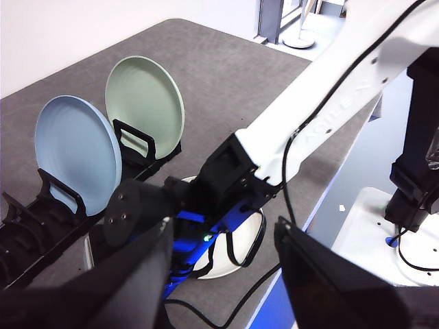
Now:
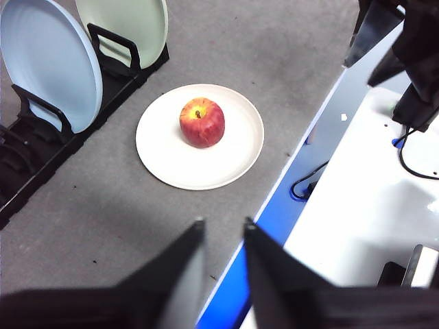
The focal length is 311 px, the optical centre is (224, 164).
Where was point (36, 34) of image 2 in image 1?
[68, 128]
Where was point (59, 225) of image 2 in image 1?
hidden
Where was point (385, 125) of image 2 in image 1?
[379, 223]
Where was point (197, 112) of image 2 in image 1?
hidden
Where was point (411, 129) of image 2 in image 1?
[403, 229]
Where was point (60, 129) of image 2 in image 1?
[74, 212]
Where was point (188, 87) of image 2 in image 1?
hidden
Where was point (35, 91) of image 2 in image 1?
[57, 175]
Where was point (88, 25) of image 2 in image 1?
[114, 120]
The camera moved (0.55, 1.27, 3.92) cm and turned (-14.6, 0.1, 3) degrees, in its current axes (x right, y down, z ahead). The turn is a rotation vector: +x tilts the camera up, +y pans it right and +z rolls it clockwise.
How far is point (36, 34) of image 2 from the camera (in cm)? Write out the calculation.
In image 1: (68, 128)
Lens distortion: small
Without the rotation = (68, 128) rotated by (14.6, -0.1, -3) degrees = (54, 52)
Parallax in x = 54 - 36 = 18 px
Pixels from centre = 54 - 224 = -170 px
Depth = (focal length * move right - pixels from centre * move ahead) / parallax = (311 * 0.55 - (-170) * 3.92) / 18 = (171.05 - (-666.4)) / 18 = 837.45 / 18 = 46.5 cm
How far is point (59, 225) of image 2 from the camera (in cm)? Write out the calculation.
In image 1: hidden, so can't triangulate
Depth ~ 44.3 cm
